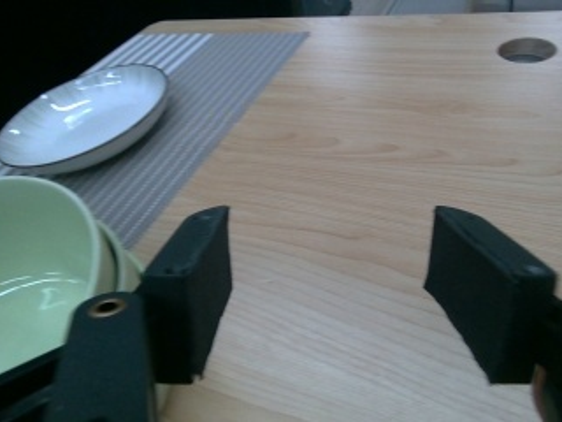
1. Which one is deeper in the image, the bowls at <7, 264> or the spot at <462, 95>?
spot at <462, 95>
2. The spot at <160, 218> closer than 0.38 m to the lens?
yes
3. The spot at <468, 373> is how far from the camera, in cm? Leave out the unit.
18.1
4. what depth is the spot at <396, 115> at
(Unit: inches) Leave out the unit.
12.9
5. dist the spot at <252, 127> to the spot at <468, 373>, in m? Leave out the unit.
0.270
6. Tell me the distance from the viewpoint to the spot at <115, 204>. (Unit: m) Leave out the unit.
0.331
